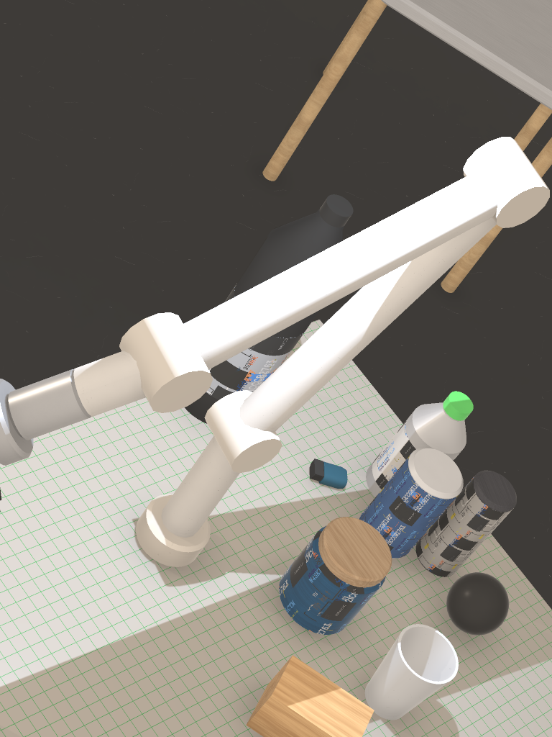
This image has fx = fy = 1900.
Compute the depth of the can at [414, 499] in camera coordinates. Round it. about 2.0 m
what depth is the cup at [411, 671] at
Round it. about 1.8 m
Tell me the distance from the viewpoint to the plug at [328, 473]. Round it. about 2.1 m
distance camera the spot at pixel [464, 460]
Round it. about 3.2 m
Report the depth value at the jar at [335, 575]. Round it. about 1.9 m
